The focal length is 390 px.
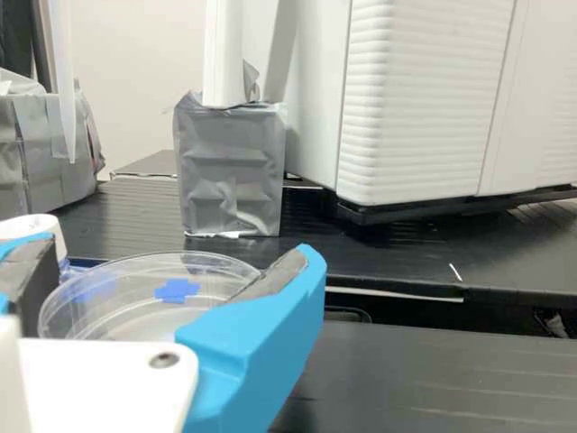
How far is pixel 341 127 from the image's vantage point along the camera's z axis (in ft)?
1.093

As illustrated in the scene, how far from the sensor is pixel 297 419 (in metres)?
0.150

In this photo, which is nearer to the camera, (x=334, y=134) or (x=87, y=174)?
(x=334, y=134)

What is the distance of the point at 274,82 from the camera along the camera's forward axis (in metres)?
0.435

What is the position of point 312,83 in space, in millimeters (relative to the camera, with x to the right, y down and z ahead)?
(19, -124, 366)

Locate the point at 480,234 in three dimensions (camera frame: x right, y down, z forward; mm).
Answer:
(176, 18, 371)

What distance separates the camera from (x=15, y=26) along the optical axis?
1.140m

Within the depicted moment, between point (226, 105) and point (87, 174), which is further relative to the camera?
point (87, 174)

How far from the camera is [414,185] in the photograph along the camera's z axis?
0.331 meters

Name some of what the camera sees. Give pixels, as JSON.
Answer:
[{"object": "blue tape cross", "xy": [178, 290]}, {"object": "lid", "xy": [221, 291]}]

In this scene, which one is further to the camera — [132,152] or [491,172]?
[132,152]

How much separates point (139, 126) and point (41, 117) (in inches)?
28.03

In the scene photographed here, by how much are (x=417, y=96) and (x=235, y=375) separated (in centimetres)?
28.3

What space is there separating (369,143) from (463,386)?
18.9cm

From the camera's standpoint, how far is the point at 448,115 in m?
0.323

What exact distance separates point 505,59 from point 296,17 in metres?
0.191

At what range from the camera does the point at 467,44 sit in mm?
309

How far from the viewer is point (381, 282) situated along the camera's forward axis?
282mm
